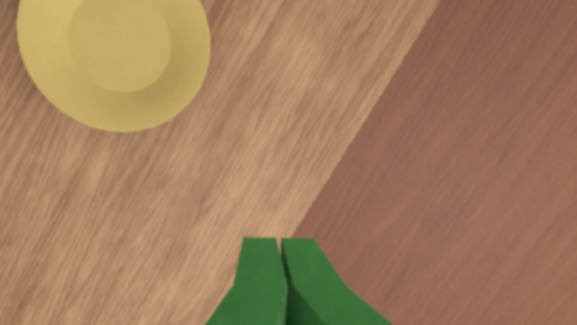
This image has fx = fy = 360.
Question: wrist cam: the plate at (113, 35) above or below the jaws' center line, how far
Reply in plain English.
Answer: 8 cm up in the tool frame.

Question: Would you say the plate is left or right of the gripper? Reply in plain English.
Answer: From what I can see, left.

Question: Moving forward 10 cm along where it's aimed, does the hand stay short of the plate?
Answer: Yes.

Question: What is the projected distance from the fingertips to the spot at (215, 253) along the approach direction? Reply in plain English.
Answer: It's 31 cm.

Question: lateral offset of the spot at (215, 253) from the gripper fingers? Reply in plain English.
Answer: About 4 cm left.

